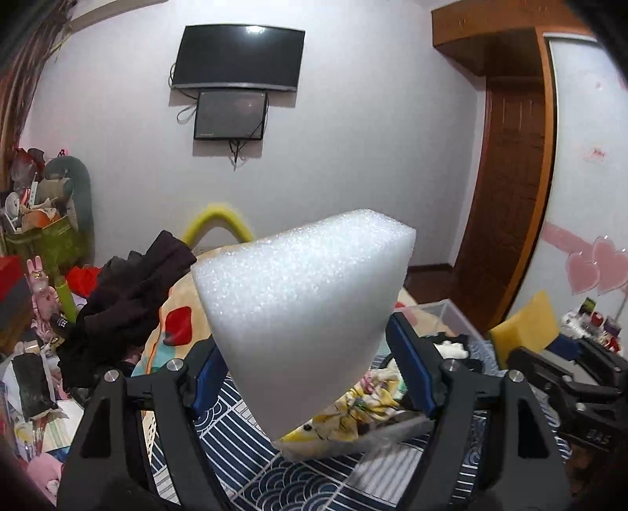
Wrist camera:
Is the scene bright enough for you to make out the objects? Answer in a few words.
Yes, it's well lit.
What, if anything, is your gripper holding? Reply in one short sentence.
My gripper is holding a white foam block between its jaws.
Is the point at (442, 319) less than 20 centimetres away from where the picture was taken?
No.
How far off is the point at (330, 277) from the point at (283, 252) in centimetres? Round it.
2 centimetres.
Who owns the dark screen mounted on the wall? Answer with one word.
Unknown
